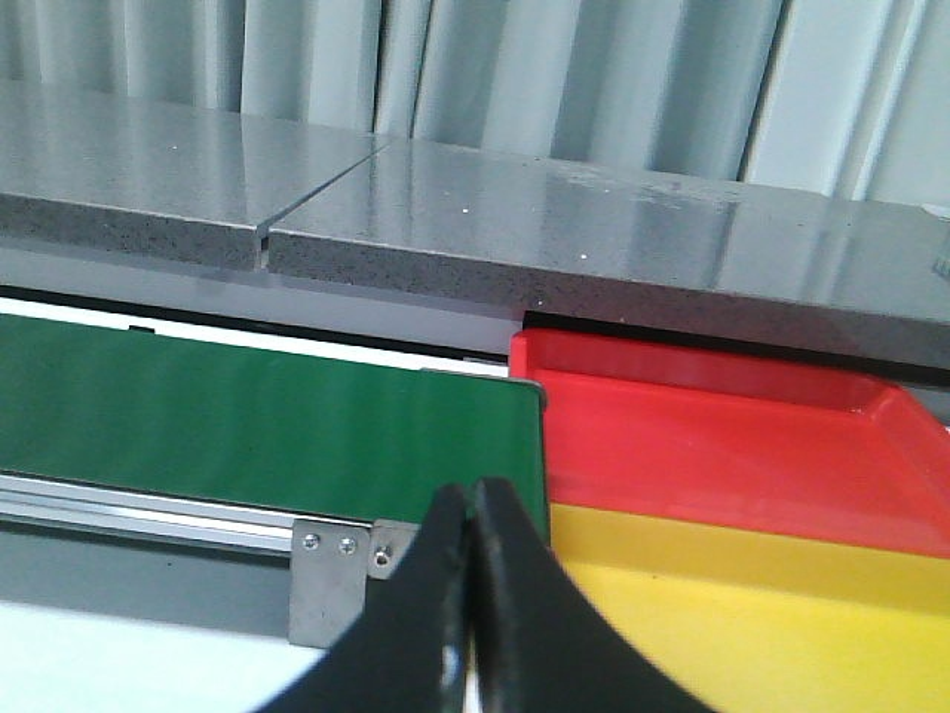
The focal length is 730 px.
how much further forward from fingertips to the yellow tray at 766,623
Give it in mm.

206 mm.

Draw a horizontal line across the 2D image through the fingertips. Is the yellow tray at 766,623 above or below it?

In the 2D image, the yellow tray at 766,623 is below the fingertips.

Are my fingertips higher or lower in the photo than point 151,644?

The fingertips are higher in the photo.

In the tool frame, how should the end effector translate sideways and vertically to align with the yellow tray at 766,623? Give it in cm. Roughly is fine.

It's 15 cm to the right and 20 cm down.

